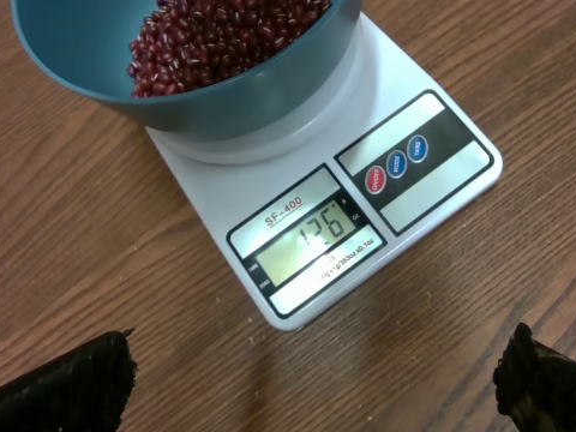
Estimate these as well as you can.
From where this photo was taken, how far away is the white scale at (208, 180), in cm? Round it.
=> 23
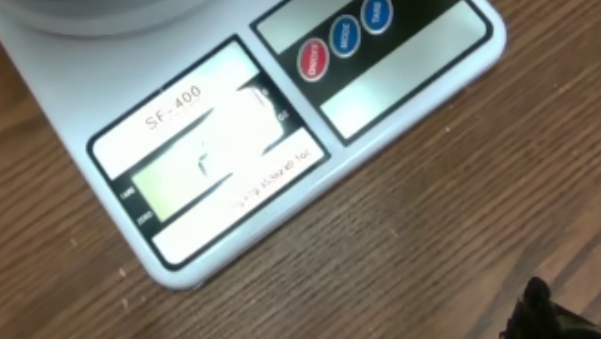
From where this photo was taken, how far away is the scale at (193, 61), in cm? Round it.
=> 21
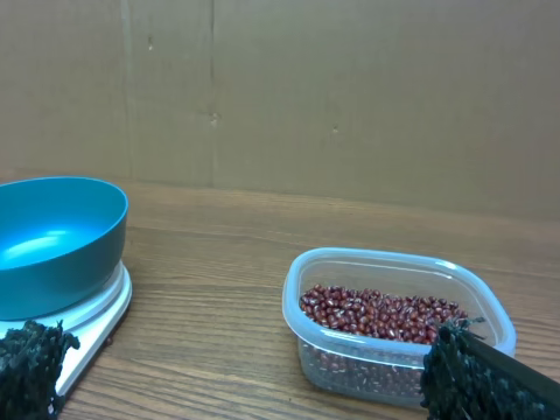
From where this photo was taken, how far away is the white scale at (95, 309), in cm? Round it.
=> 31
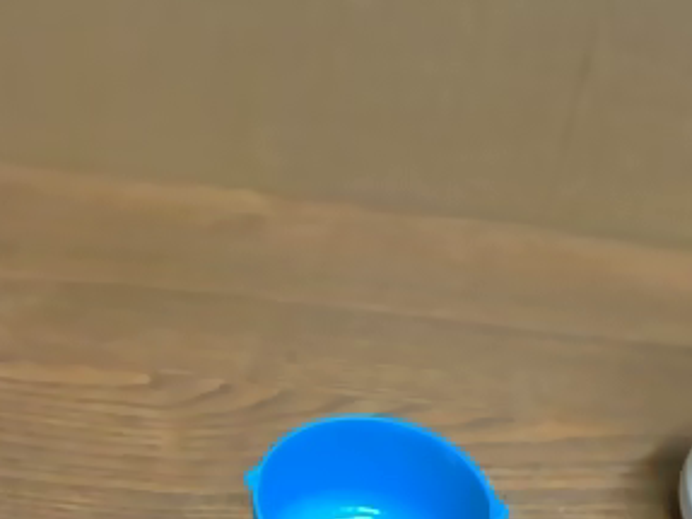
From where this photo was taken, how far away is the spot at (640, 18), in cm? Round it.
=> 56
